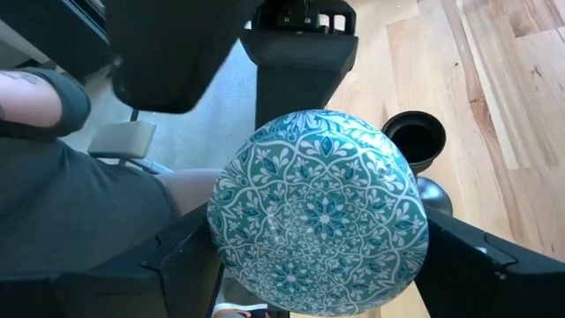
gap between jaw tips and the blue patterned ball near (316, 216)?
Answer: approximately 3.2 cm
